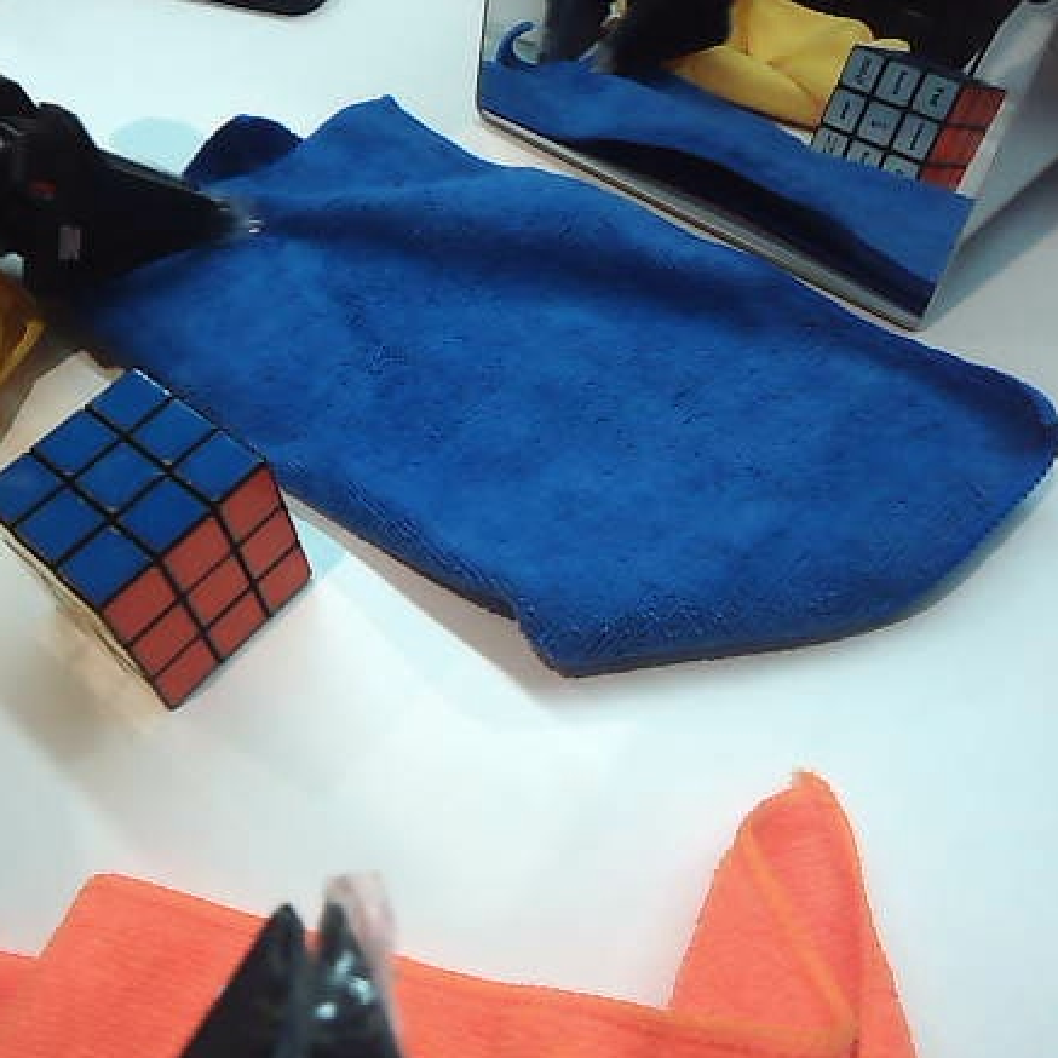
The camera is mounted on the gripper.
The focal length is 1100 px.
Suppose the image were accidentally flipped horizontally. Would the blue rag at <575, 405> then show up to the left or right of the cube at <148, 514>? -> left
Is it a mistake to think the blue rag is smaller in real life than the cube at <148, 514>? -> yes
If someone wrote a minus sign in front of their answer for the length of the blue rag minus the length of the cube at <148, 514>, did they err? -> yes
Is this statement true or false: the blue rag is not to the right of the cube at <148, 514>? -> false
